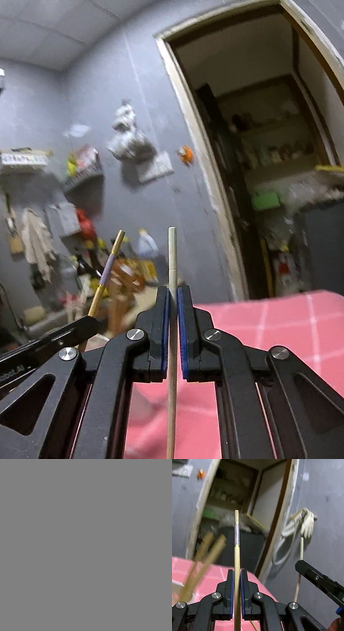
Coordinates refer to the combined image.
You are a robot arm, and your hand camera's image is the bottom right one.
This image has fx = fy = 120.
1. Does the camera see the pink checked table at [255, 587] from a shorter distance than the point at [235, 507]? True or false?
true
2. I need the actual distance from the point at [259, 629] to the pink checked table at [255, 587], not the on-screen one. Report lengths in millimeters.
254 millimeters
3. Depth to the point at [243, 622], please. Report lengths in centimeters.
26.4 centimeters
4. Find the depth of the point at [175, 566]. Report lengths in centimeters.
35.6 centimeters
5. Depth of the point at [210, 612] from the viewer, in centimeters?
5.8 centimeters
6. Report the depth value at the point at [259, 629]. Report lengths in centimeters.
25.3 centimeters
